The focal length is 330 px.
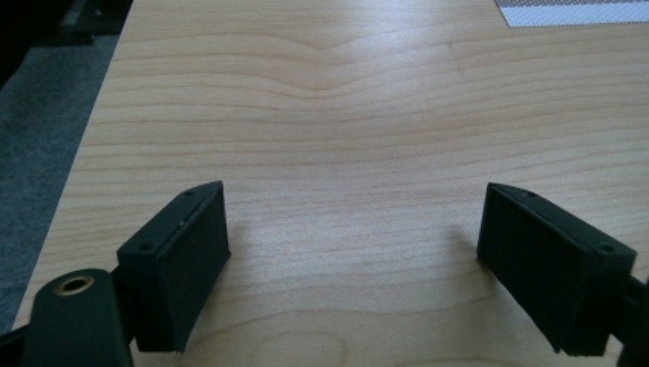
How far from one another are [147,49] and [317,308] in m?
0.131

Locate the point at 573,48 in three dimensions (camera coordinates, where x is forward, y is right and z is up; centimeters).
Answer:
(14.6, 11.1, 6.0)

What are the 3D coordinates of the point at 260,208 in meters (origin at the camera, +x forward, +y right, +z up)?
(0.108, -0.020, -0.008)

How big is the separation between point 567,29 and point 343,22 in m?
0.103

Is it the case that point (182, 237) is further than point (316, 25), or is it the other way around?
point (316, 25)

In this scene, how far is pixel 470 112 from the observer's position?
0.419ft

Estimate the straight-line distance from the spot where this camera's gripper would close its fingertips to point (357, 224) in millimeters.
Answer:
10

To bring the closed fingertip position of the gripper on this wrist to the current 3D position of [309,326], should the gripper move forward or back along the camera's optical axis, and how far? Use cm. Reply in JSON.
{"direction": "back", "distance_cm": 2.2}

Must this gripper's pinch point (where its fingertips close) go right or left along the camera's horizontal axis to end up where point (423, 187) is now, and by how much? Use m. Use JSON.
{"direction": "right", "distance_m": 0.023}

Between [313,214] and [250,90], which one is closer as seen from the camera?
[313,214]

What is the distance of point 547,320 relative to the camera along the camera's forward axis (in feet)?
0.221

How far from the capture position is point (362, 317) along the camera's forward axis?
0.092 metres

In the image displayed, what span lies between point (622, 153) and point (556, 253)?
0.086 metres

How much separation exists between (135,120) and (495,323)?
0.139 metres

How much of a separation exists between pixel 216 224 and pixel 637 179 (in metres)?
0.138

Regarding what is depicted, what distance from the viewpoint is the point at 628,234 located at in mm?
104

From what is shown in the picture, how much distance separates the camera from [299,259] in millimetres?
100

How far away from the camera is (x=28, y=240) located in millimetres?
748

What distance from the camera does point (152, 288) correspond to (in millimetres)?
61

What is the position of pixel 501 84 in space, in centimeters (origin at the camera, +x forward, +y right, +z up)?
(13.5, 7.3, 4.0)

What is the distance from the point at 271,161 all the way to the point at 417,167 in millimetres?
51

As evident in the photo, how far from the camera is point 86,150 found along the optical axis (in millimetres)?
118

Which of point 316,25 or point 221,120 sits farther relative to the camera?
point 316,25

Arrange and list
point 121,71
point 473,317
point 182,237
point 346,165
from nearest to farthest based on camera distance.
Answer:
1. point 182,237
2. point 473,317
3. point 346,165
4. point 121,71

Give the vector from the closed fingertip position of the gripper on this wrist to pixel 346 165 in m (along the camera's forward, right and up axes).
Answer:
(0.003, -0.002, 0.013)

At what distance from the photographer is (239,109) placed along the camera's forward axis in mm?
128

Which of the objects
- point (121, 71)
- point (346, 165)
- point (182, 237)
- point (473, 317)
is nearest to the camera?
point (182, 237)
